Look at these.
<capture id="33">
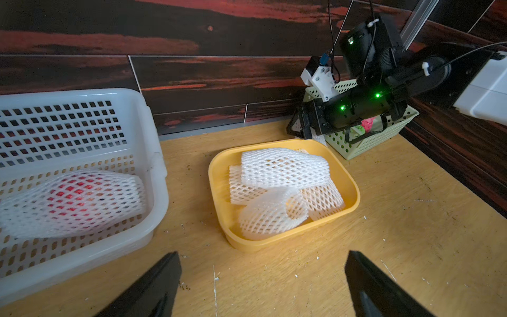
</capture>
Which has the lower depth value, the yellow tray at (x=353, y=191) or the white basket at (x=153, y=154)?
Checking the yellow tray at (x=353, y=191) against the white basket at (x=153, y=154), the one with less depth is the white basket.
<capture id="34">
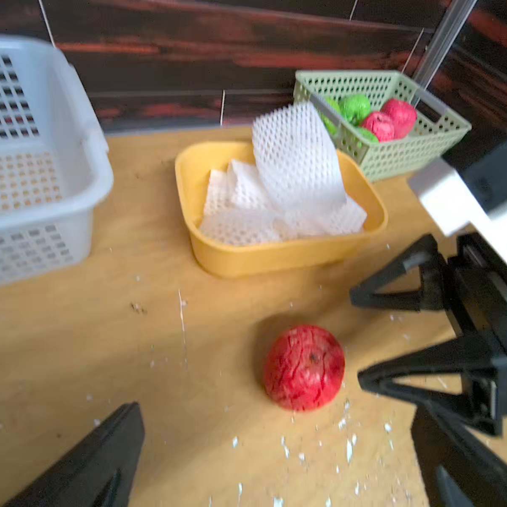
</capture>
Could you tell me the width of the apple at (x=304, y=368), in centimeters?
Side to side, the width of the apple at (x=304, y=368) is about 6.6 cm.
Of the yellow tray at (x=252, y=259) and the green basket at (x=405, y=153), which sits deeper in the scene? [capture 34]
Of the yellow tray at (x=252, y=259) and the green basket at (x=405, y=153), the more distant from the viewpoint is the green basket.
